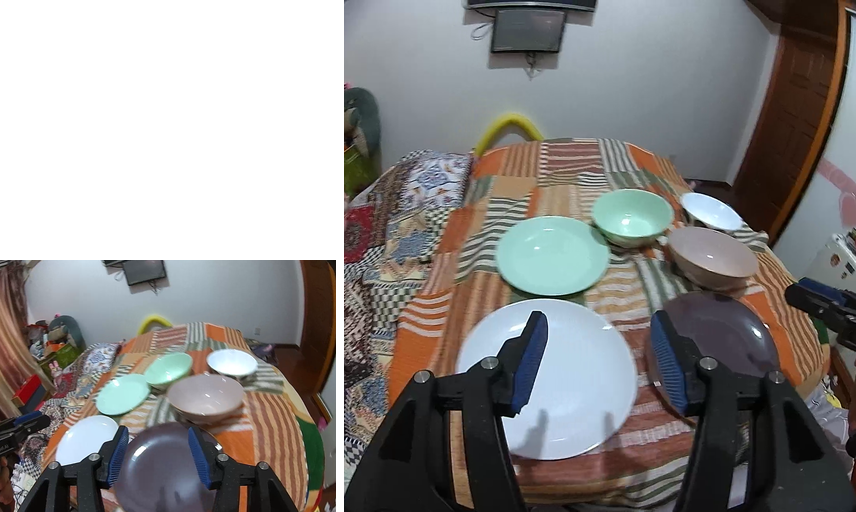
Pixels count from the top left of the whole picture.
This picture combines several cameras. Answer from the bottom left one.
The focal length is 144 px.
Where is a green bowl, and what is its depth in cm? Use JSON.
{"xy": [168, 371], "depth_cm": 44.9}
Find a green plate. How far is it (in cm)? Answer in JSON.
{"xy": [122, 394], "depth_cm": 45.3}
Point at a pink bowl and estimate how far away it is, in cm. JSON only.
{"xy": [205, 396], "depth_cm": 31.4}
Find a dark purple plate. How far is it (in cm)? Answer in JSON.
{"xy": [161, 473], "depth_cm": 21.2}
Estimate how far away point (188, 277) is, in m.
1.064
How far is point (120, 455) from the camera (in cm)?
9.3
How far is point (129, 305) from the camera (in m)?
1.317
